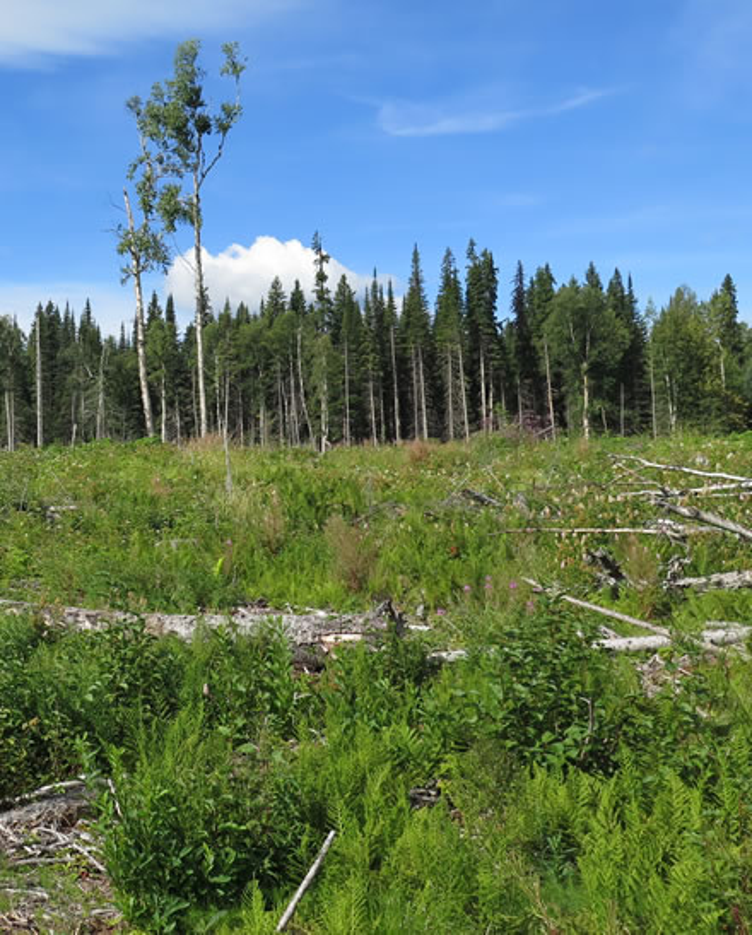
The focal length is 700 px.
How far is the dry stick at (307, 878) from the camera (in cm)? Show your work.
Opposite edges: (336, 831), (277, 933)
Physical size ≈ 45.9 cm
Size in pixels = √((336 - 277)² + (933 - 831)²) = 118 px
Depth = focal length · physical size / size in pixels = 700 · 45.9 / 118 = 272.3 cm
